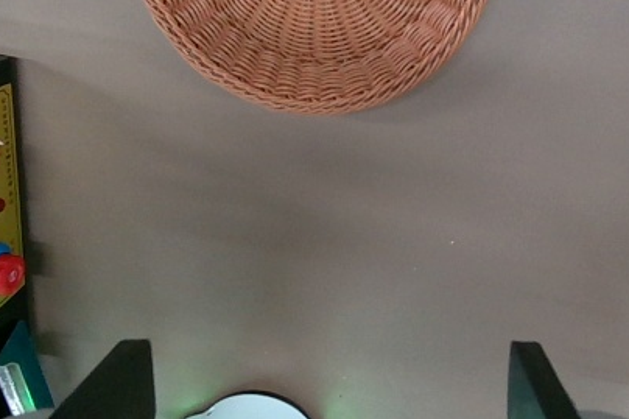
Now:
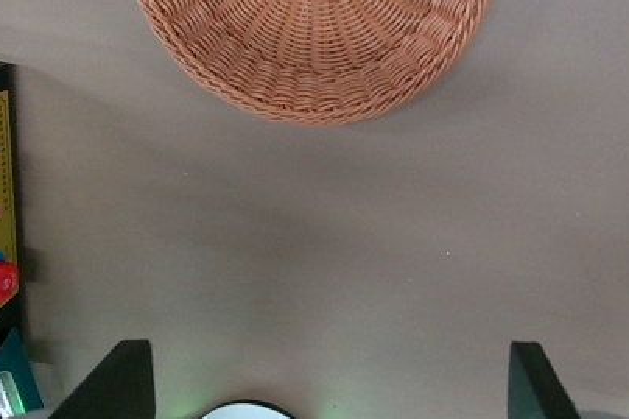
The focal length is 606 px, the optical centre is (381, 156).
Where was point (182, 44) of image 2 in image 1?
[185, 34]
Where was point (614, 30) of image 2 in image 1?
[617, 16]
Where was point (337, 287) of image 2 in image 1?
[341, 277]
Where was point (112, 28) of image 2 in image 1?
[114, 20]
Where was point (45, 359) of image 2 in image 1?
[53, 351]
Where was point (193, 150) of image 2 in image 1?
[197, 141]
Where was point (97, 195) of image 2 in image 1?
[101, 187]
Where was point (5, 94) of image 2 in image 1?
[8, 87]
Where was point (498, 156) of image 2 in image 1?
[502, 144]
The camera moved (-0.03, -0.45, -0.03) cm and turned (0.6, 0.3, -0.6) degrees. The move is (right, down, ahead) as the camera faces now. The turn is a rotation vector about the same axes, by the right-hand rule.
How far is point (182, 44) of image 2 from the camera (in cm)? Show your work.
Match in image 1: (185, 34)
Lens distortion: small
Without the rotation = (185, 34) rotated by (-0.6, -0.3, 0.6) degrees = (183, 38)
Parallax in y = 38 - 44 = -6 px, too small to triangulate
Depth ≈ 49.8 cm
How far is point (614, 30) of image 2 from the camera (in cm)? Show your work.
Match in image 1: (617, 16)
Lens distortion: small
Without the rotation = (617, 16) rotated by (-0.6, -0.3, 0.6) degrees = (614, 25)
Parallax in y = 25 - 30 = -5 px, too small to triangulate
Depth ≈ 52.4 cm
